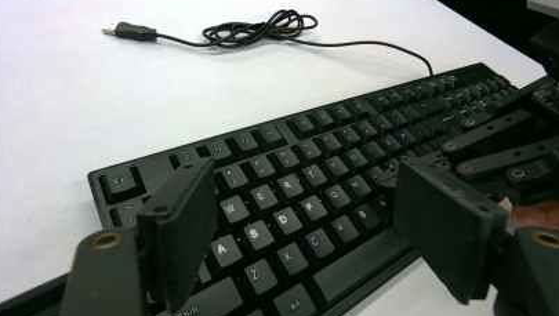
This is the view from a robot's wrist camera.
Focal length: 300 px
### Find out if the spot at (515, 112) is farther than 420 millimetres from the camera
No.

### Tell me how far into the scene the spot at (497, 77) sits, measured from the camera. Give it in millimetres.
340 millimetres.

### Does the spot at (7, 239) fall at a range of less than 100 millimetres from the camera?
No.

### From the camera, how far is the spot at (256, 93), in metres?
0.264 metres.

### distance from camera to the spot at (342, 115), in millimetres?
234 millimetres.

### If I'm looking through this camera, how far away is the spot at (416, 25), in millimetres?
453 millimetres.

